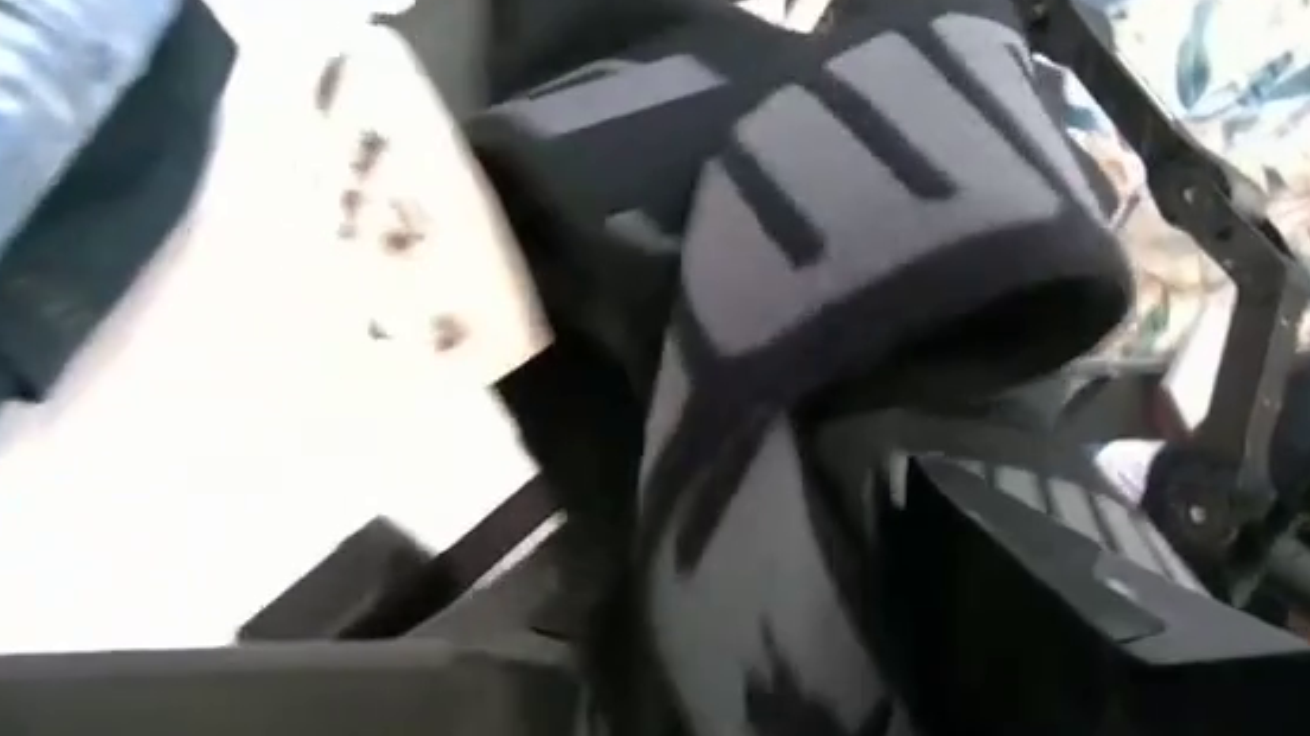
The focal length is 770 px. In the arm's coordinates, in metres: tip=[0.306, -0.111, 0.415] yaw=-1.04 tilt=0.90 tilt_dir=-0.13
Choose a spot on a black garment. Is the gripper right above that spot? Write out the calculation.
Black garment: pixel (58, 281)
Spot straight below the gripper: (294, 580)
Gap right in the picture ≈ -0.122 m
Gap up in the picture ≈ 0.117 m
Picture right, in the arm's axes = (cos(yaw), sin(yaw)) = (cos(-1.04), sin(-1.04)) = (0.506, -0.862)
Picture up, in the arm's axes = (-sin(yaw), cos(yaw)) = (0.862, 0.506)
Move = gap right × picture right + gap up × picture up = -0.122 × (0.506, -0.862) + 0.117 × (0.862, 0.506) = (0.039, 0.164) m
Goal = tip + move = (0.306, -0.111) + (0.039, 0.164) = (0.345, 0.053) m
Distance to move = √(0.039² + 0.164²) = 0.169 m
Lined up (within 0.02 m)? 0.169 ≥ 0.02, so no
